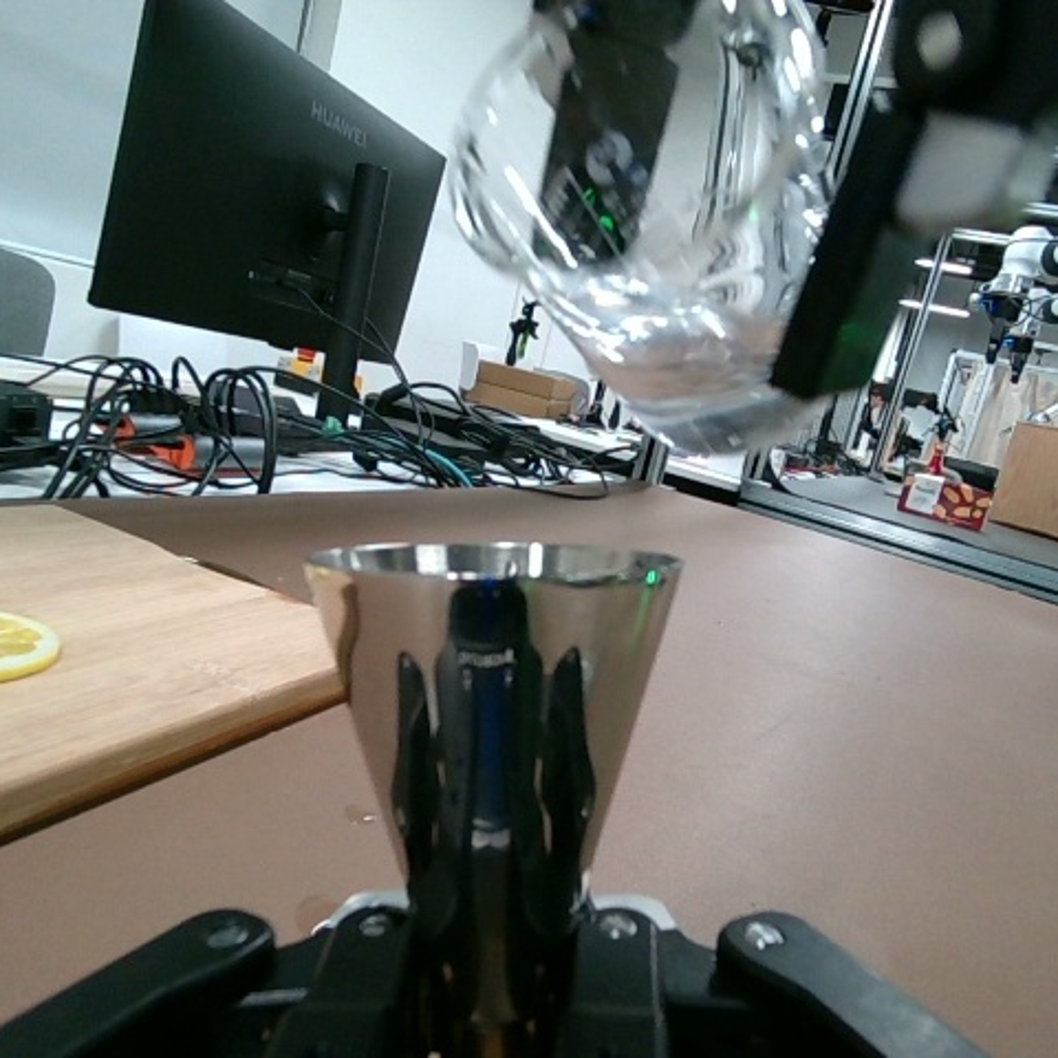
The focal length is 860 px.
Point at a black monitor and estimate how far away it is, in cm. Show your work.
Location: (267, 214)
Endpoints: (217, 330), (309, 63)
Size in pixels = √((309 - 217)² + (330 - 63)²) = 282 px
Real size ≈ 32.2 cm
Depth = focal length · real size / size in pixels = 860 · 32.2 / 282 = 98.2 cm
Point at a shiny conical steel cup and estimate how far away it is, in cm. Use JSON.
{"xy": [494, 660], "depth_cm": 8.5}
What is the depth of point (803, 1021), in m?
0.094
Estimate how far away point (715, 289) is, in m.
0.243
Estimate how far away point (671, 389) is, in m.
0.251
